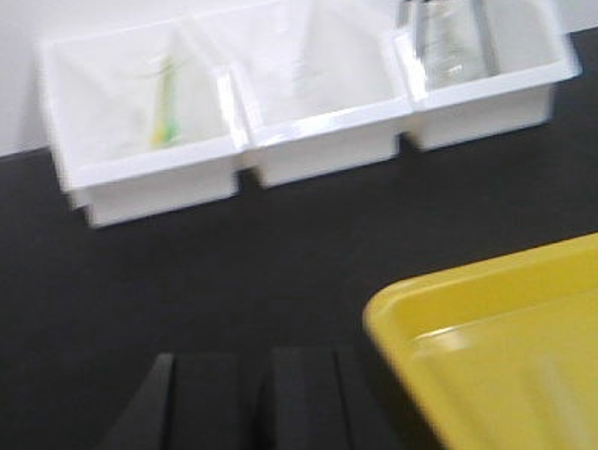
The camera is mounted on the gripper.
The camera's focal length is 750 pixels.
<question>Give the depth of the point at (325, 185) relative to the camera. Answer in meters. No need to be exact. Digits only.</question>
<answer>0.69</answer>
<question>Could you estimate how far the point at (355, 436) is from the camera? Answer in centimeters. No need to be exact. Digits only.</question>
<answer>10</answer>
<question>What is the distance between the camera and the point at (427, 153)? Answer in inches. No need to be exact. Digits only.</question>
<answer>29</answer>
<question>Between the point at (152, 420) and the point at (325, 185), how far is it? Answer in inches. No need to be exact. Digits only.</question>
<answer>24</answer>
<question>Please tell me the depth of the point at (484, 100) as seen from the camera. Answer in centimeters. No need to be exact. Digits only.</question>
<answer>71</answer>
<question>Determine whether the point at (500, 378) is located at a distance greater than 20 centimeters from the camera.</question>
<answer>yes</answer>
